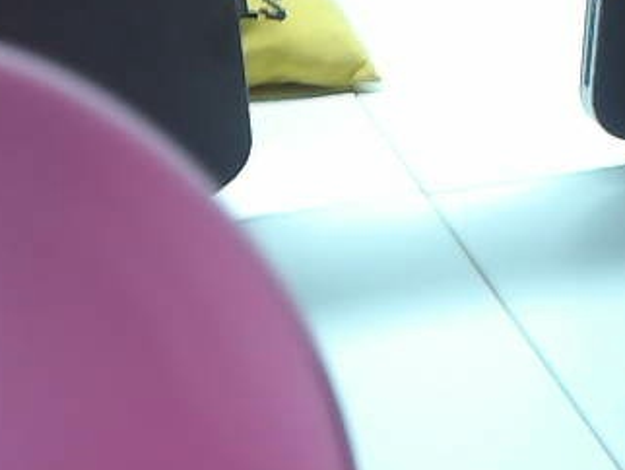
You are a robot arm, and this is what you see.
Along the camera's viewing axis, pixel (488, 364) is 38 centimetres out.
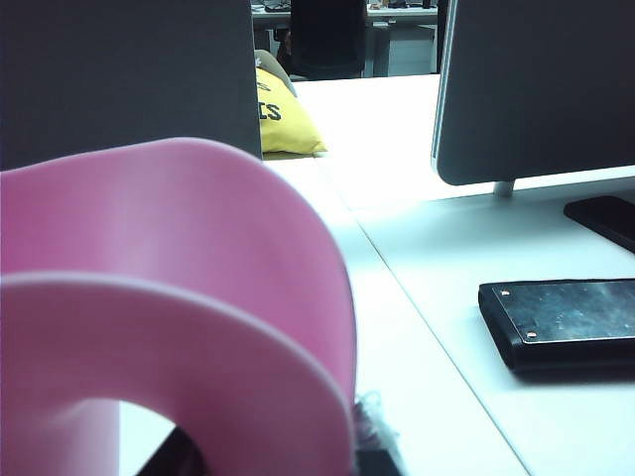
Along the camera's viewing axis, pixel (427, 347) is 33 centimetres out.
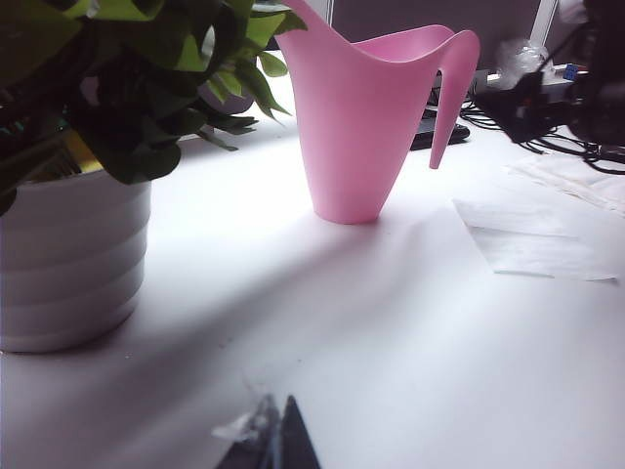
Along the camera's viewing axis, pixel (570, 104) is 38 centimetres out.
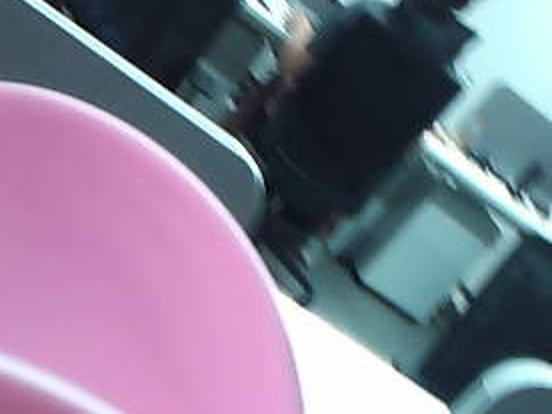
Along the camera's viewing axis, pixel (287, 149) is 318 centimetres out.
